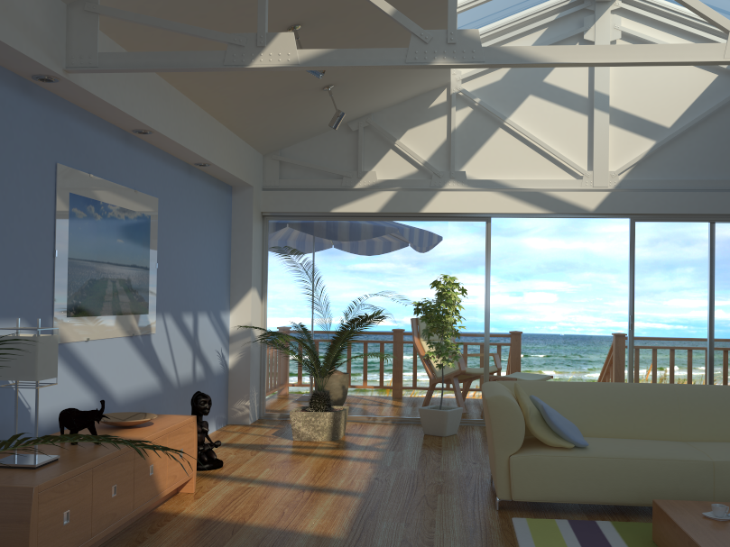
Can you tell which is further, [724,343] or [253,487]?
[724,343]

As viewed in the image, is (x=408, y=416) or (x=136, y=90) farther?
(x=408, y=416)

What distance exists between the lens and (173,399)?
5937mm

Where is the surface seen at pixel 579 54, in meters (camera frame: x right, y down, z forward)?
(0.96, -0.98, 3.58)

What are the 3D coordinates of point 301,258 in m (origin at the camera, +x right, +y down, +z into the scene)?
(-0.61, -0.15, 7.78)

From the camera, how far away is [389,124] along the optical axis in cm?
771

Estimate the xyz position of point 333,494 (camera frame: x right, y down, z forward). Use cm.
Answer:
(-19, 132, 476)

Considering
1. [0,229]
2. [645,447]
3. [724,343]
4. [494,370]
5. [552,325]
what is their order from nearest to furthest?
[0,229] → [645,447] → [724,343] → [494,370] → [552,325]

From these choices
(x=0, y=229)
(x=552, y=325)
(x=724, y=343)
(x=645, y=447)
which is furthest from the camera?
(x=552, y=325)

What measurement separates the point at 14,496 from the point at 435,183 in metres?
5.31

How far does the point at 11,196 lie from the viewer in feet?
12.3

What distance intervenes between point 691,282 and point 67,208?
552 cm

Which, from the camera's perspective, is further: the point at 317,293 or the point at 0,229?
the point at 317,293

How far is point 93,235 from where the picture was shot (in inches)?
180

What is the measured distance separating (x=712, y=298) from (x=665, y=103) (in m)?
1.86

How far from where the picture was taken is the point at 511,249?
14034mm

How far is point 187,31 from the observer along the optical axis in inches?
149

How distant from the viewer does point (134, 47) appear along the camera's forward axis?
455cm

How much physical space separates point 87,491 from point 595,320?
1162cm

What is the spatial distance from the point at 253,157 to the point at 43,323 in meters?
3.65

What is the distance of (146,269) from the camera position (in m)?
5.38

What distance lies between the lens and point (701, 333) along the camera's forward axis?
7.29 metres

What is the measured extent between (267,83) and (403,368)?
10.1 ft
